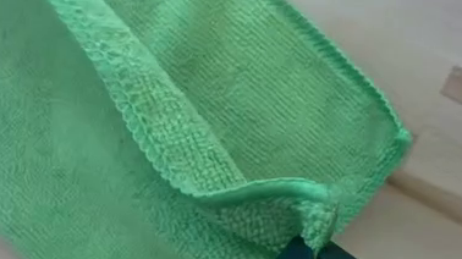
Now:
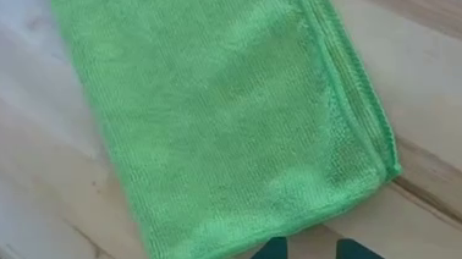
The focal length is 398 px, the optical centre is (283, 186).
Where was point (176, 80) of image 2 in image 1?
[6, 33]
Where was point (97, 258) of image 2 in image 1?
out of view
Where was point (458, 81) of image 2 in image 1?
[365, 1]
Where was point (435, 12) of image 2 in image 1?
out of view
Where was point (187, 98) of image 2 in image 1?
[25, 56]
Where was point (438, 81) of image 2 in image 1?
[340, 3]
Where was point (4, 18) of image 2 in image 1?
out of view
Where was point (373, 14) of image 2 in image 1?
out of view
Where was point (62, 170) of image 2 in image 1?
out of view
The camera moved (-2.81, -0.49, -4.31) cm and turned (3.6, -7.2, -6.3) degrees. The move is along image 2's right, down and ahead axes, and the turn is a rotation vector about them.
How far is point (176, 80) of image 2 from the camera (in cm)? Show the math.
In image 1: (6, 33)
Lens distortion: small
Without the rotation = (6, 33) rotated by (-3.6, 7.2, 6.3) degrees = (95, 47)
Shift in x = 95 − 176 = -81 px
Pixels from centre = 95 − 283 = -188 px
Depth = (focal length × move right − pixels from centre × move ahead) / shift = (398 × (-2.81) − (-188) × (-4.31)) / (-81) = (-1118.38 − 810.28) / (-81) = -1928.66 / (-81) = 23.8 cm
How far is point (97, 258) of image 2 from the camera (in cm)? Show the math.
In image 1: out of view, so can't triangulate
Depth ≈ 24.8 cm
